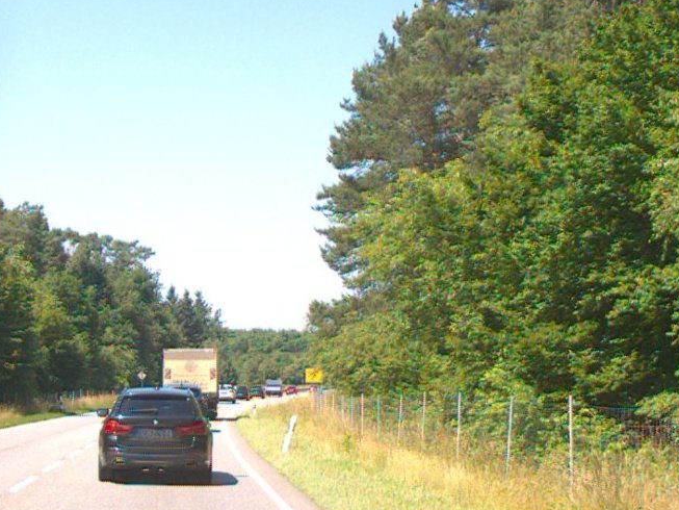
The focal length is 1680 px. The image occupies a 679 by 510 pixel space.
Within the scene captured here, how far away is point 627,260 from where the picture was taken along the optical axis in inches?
1475

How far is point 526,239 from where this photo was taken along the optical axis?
126ft

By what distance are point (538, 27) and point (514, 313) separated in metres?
14.4

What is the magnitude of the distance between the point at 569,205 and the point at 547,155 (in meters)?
3.57

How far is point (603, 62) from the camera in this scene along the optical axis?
42.4 metres

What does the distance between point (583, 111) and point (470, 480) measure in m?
14.5

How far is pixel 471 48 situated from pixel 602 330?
138 feet

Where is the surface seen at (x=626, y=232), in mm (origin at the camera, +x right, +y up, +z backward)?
(6280, 439, -37990)

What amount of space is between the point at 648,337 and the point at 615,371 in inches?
235

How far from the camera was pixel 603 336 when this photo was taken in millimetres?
39580

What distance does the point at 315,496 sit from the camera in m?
23.7

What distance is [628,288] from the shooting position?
3640 centimetres

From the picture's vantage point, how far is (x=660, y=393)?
1388 inches

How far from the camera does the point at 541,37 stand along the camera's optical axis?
47575 mm

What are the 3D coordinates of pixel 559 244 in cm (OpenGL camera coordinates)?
(481, 20, -3774)

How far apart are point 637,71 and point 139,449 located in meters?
17.5

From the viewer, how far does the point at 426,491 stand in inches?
962

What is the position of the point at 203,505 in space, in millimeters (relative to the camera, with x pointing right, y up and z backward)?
(-1790, -3139, -21974)
